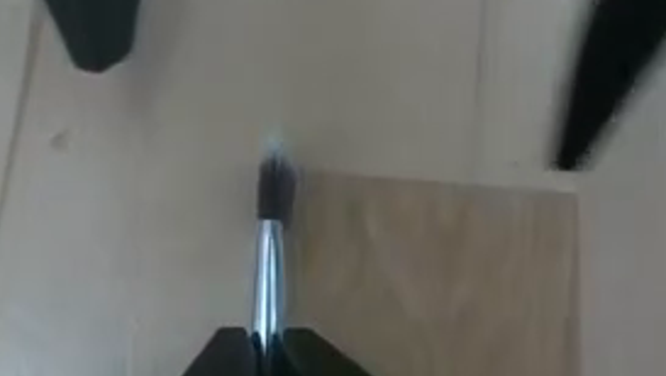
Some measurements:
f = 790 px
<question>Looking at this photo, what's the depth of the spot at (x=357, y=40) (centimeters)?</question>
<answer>13.4</answer>
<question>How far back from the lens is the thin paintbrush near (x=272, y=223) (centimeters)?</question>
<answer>12.2</answer>
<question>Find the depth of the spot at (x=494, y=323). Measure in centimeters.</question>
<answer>12.2</answer>
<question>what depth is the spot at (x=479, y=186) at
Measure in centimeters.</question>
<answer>12.8</answer>
